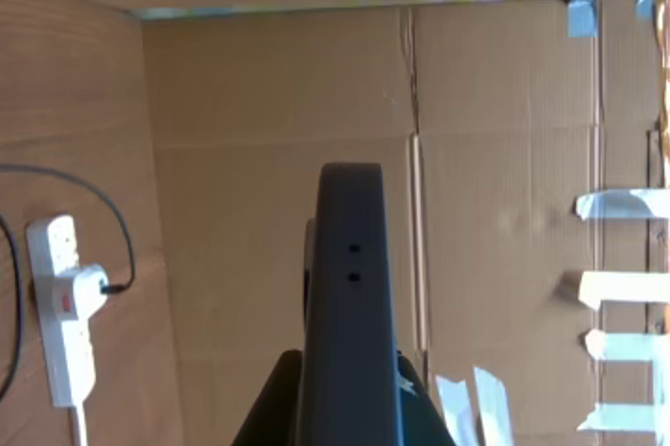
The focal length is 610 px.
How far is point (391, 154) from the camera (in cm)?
101.2
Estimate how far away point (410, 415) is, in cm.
7.1
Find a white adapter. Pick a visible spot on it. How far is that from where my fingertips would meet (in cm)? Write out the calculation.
Where the fingertips would meet: pixel (348, 381), depth ≈ 9.5 cm
White adapter: pixel (72, 297), depth ≈ 62.5 cm
Ahead = object depth - fingertip depth = 62.5 - 9.5 = 53.0 cm
Right of the fingertips ≈ -28.9 cm
Down from the fingertips ≈ 10.1 cm
Straight-line distance = √(ahead² + right² + down²) = √(53.0² + (-28.9)² + 10.1²) = 61.2 cm
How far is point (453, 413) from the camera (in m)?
1.075
